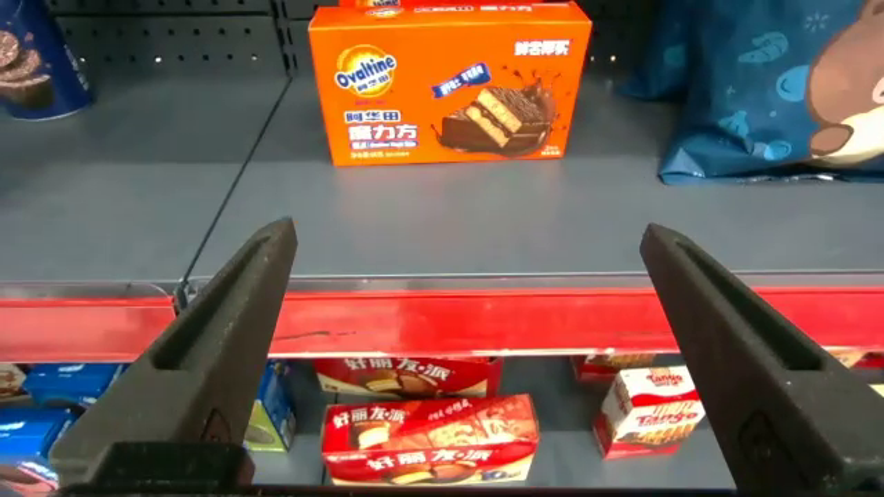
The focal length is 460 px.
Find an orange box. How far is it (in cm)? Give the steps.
Position in the image: (449, 83)
Edge pixels: (319, 86), (578, 81)
Span in the image = sqrt((578 - 319)**2 + (86 - 81)**2) = 259 px
Actual span ~ 17.4 cm
Distance = focal length * actual span / span in the image = 460 * 17.4 / 259 = 30.9 cm
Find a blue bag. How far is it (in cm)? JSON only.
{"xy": [774, 90], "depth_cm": 28.5}
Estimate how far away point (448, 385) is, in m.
0.585
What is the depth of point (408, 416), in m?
0.500
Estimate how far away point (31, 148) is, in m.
0.356
